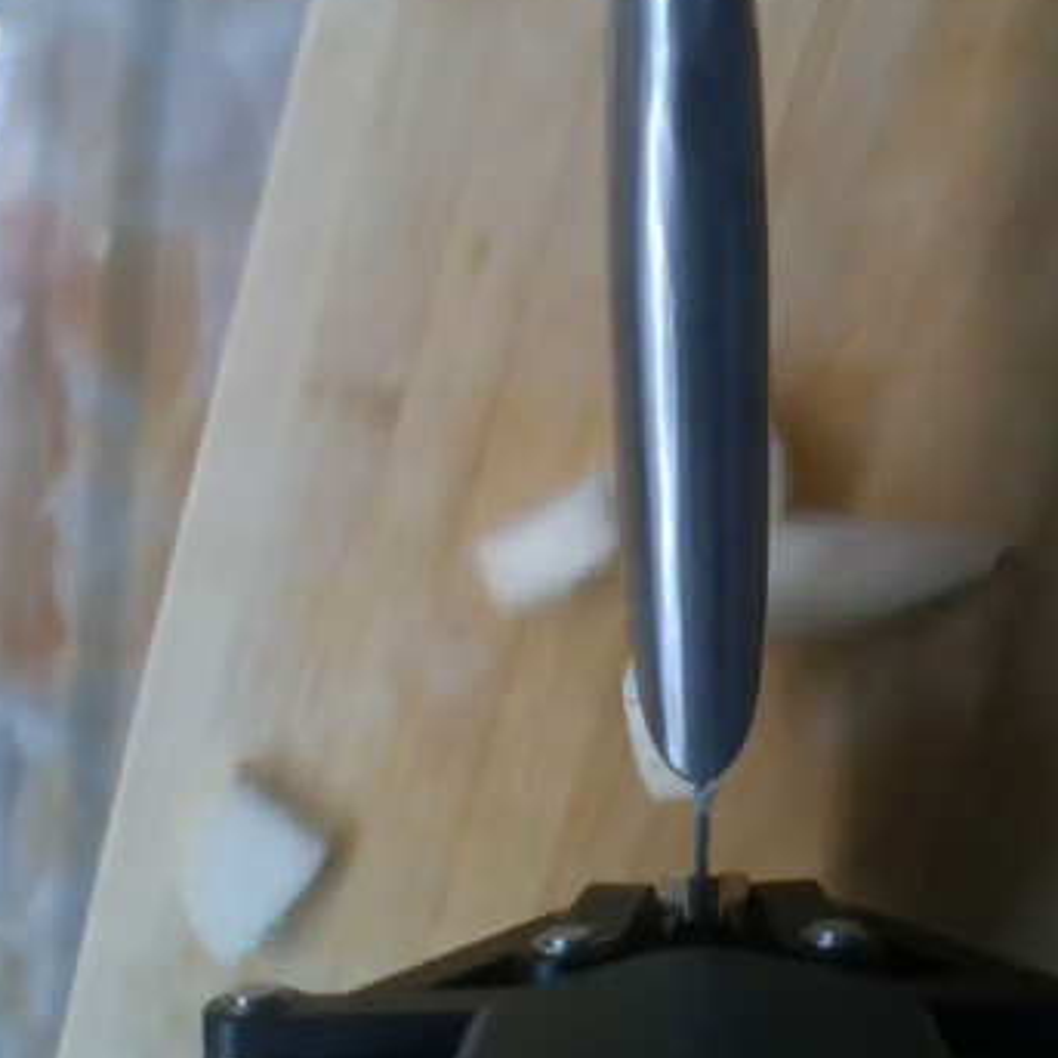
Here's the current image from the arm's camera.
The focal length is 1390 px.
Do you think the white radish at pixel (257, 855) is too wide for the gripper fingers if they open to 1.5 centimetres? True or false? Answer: true
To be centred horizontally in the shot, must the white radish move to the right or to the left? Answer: right
